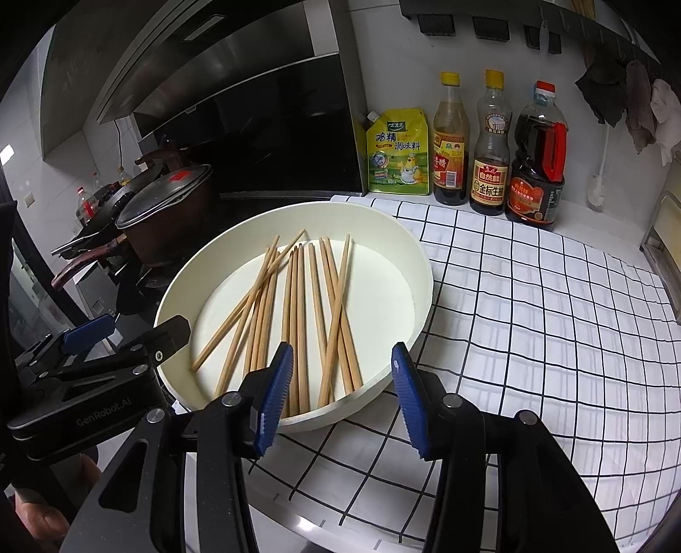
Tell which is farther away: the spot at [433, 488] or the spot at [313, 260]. The spot at [313, 260], by depth.
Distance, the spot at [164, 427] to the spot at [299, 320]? Around 21.2 cm, point to point.
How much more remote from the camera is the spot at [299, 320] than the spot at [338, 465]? The spot at [299, 320] is 8.7 cm farther back.
